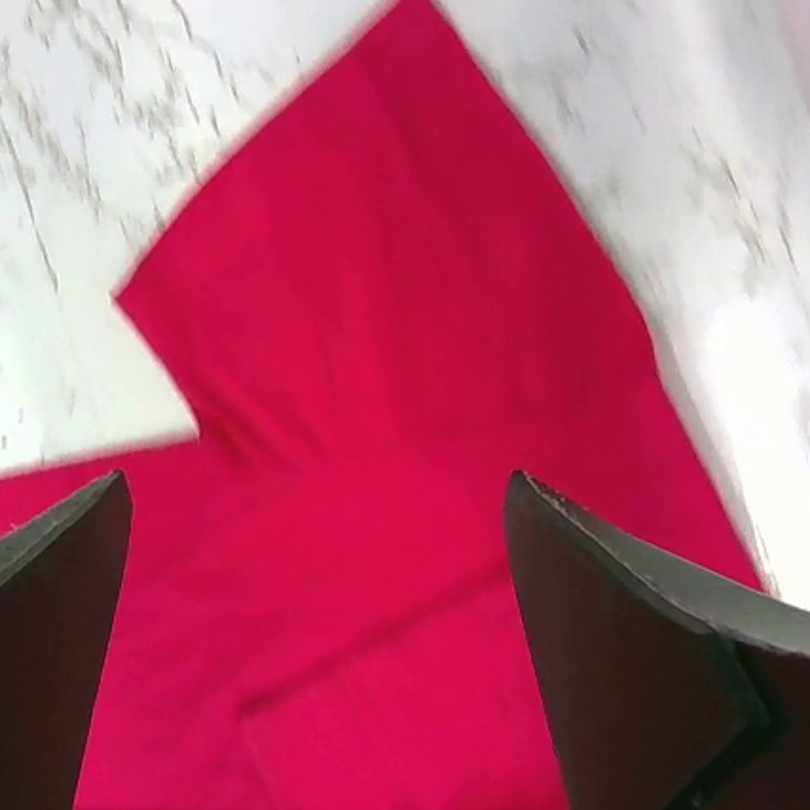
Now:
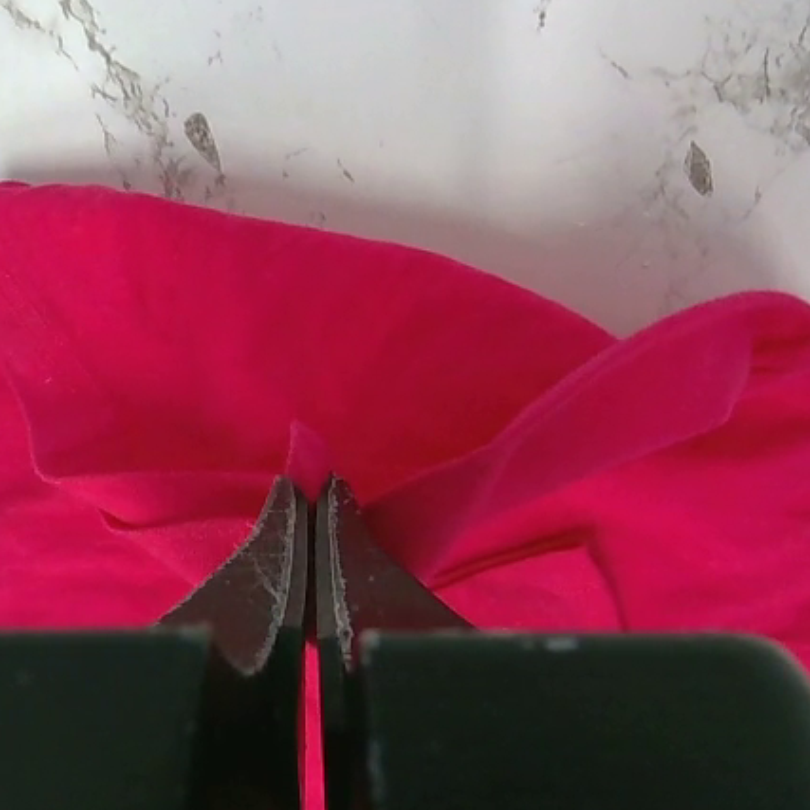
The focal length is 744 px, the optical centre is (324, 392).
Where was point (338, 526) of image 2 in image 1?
on the gripper
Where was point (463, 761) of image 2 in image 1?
on the gripper
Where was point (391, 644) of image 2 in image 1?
on the gripper
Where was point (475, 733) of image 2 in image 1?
on the gripper
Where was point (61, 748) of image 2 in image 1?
on the gripper
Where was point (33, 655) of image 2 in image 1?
on the gripper
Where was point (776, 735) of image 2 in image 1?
on the gripper
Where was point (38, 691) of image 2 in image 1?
on the gripper
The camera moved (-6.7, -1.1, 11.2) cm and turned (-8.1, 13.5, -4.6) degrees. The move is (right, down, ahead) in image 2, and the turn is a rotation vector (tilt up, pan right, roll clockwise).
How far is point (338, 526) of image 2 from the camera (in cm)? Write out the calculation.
Same point in image 1: it moves with the camera, so can't triangulate
Depth: about 11.3 cm
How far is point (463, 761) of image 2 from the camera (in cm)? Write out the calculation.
Same point in image 1: it moves with the camera, so can't triangulate
Depth: about 3.1 cm
